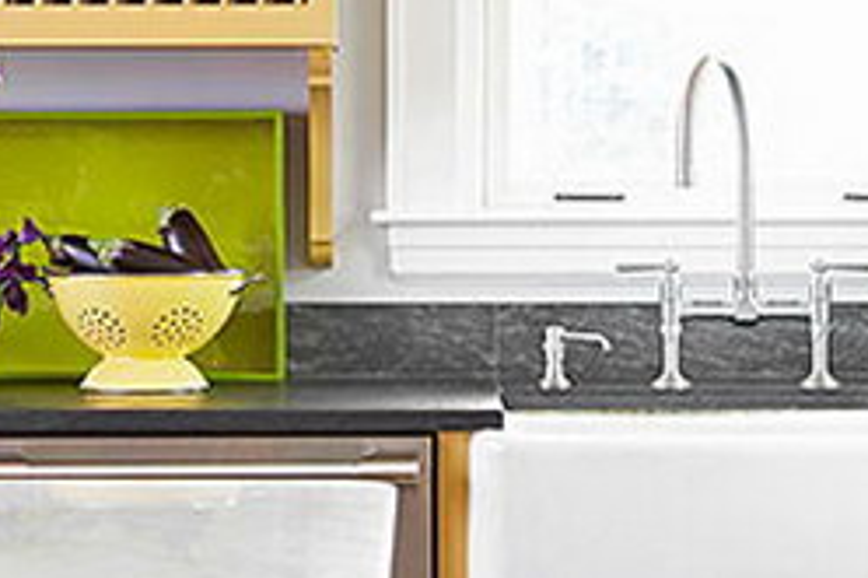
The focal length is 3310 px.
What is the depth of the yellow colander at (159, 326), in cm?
458.6
